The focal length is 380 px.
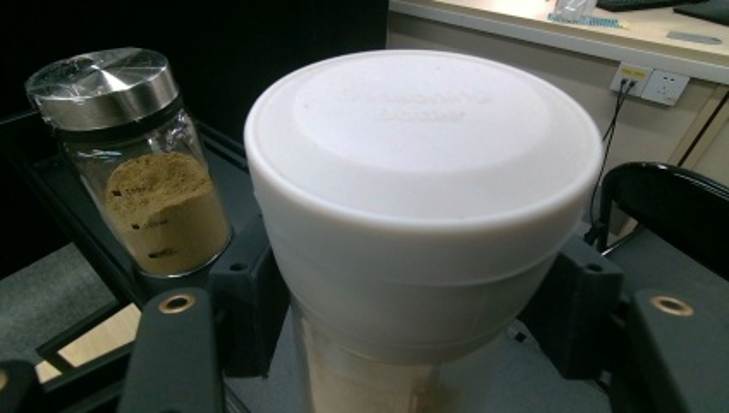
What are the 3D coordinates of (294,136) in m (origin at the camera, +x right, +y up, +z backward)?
(-0.011, 0.011, -0.061)

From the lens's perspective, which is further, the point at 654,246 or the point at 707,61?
the point at 707,61

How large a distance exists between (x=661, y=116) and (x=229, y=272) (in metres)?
1.71

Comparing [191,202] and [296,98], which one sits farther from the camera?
[191,202]

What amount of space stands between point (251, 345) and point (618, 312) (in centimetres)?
7.1

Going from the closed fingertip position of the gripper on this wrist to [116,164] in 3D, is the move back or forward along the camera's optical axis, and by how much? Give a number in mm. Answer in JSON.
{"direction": "forward", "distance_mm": 90}

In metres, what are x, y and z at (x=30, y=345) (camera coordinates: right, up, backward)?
(-0.973, -0.405, -1.083)

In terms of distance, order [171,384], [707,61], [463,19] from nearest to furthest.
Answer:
[171,384] < [707,61] < [463,19]

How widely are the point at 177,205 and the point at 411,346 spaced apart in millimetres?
200

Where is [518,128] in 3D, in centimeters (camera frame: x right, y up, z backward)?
(2.6, 1.3, -6.3)

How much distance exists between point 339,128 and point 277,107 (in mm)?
13

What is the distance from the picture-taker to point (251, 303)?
7.1 cm

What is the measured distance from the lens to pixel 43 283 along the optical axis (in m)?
1.23

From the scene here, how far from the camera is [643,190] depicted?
2.534ft

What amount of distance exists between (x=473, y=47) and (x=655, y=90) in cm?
68.0

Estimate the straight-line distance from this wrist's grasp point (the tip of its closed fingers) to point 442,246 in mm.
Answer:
63

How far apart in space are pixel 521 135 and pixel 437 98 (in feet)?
0.06

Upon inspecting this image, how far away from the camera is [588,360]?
0.245ft

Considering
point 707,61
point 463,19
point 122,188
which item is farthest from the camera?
point 463,19

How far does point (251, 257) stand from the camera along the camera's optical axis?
7.4 cm

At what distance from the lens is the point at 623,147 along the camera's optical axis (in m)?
1.46

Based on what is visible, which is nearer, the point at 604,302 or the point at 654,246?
the point at 604,302

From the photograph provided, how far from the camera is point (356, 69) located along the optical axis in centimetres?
7.8

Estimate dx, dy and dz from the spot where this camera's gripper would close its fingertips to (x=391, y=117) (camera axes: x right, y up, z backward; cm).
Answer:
(-0.4, 2.2, 4.7)

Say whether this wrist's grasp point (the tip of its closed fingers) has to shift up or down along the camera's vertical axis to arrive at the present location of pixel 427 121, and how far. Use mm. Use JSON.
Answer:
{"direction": "up", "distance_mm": 21}

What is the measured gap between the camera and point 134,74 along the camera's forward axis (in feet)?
0.66

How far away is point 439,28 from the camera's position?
1625 mm
